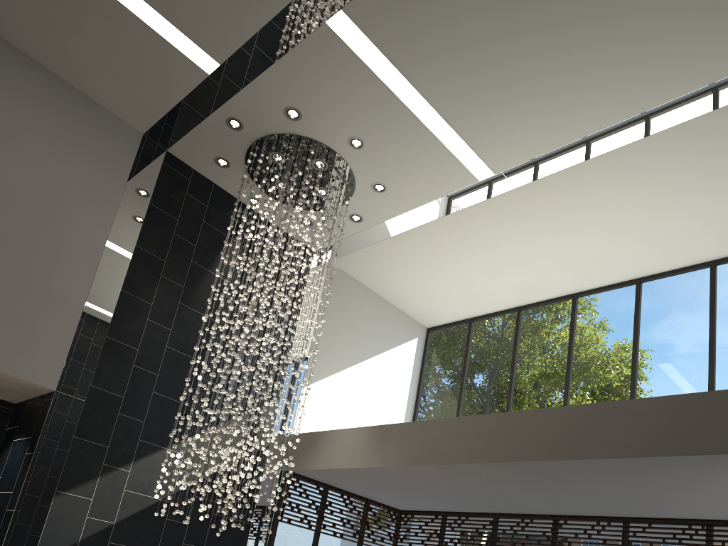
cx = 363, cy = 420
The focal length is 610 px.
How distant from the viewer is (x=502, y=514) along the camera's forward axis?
26.8 ft

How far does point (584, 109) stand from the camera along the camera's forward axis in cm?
558

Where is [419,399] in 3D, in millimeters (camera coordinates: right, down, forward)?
(897, -332, 9985)

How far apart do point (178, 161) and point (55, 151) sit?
142cm

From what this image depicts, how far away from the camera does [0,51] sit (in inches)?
235

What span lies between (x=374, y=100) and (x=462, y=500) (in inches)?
184

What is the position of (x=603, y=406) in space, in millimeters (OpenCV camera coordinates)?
(2015, -118, 5163)

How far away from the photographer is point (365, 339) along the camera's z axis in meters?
9.29

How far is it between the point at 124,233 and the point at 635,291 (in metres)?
6.25

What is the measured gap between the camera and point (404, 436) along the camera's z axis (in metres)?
6.66

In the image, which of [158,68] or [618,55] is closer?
[618,55]

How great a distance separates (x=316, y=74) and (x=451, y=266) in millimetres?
3372

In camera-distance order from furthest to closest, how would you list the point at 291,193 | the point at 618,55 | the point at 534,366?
the point at 534,366
the point at 291,193
the point at 618,55

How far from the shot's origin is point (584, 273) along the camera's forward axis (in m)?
8.04

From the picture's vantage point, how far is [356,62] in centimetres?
554

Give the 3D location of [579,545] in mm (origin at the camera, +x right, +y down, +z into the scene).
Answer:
(2579, 1498, 7326)

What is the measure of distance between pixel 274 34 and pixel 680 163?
402 centimetres

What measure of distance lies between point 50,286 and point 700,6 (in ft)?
20.0

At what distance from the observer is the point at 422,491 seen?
302 inches

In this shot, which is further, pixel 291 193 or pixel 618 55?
pixel 291 193

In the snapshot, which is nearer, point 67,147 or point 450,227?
point 67,147

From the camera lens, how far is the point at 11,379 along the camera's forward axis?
5.98m

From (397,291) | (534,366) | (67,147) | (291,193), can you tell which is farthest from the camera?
(397,291)
